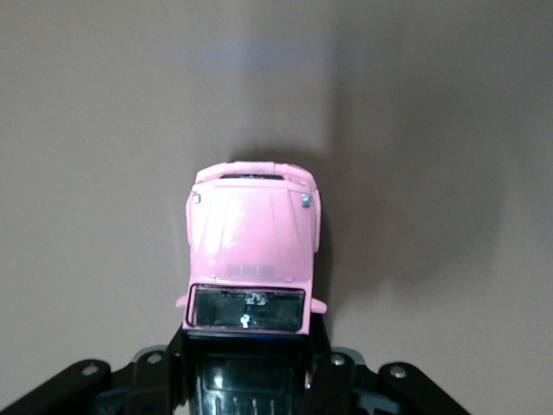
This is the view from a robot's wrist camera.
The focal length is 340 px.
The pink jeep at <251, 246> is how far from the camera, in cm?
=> ~12.9 cm
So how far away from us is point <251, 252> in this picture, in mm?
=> ~129 mm
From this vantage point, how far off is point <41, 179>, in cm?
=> ~18.1 cm
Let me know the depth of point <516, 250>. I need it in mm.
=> ~165 mm
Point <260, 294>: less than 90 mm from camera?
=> no
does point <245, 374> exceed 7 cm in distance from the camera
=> yes
